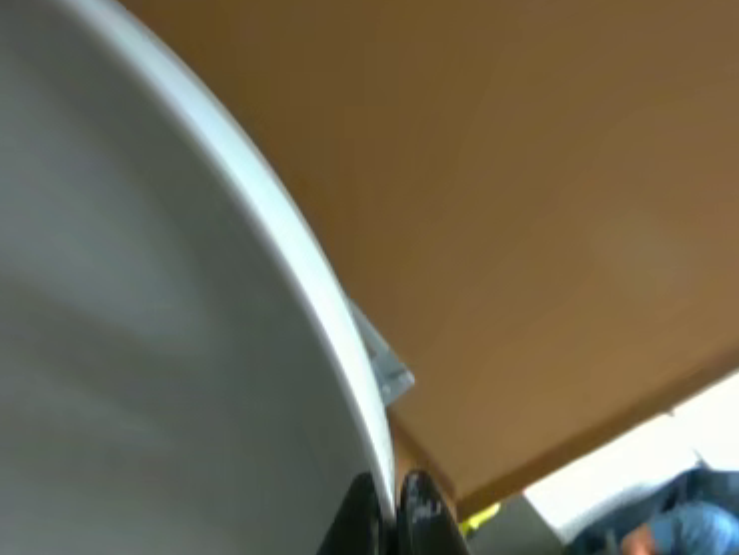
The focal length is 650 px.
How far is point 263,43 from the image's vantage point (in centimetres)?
61.9

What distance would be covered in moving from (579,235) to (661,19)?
0.220m

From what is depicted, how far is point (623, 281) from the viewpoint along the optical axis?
696mm

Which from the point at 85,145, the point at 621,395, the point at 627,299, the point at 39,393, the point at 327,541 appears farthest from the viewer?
the point at 621,395

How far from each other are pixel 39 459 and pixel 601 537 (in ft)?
9.310

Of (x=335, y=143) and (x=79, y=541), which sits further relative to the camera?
(x=335, y=143)

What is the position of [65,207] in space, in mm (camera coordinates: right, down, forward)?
(-52, -12, 114)

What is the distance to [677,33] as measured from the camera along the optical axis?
0.588 meters

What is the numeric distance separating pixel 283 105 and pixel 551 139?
0.870 feet

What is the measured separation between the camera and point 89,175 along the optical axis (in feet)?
0.358

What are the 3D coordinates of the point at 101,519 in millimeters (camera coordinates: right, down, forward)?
(-58, 52, 143)

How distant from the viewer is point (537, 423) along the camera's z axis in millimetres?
787

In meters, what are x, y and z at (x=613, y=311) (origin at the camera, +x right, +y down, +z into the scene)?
(0.273, 0.038, 0.713)

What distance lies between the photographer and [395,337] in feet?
2.406

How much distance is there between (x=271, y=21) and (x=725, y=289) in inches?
21.82

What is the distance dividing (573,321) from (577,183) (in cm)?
16.1

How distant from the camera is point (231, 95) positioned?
63.8cm

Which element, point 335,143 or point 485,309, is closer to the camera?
point 335,143

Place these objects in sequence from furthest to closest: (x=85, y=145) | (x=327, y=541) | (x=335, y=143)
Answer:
(x=335, y=143) → (x=85, y=145) → (x=327, y=541)

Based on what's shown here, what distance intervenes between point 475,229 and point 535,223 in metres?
0.063

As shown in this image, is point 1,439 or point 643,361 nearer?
point 1,439

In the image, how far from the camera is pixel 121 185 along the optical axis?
108 millimetres

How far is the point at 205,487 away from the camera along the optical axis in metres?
0.132
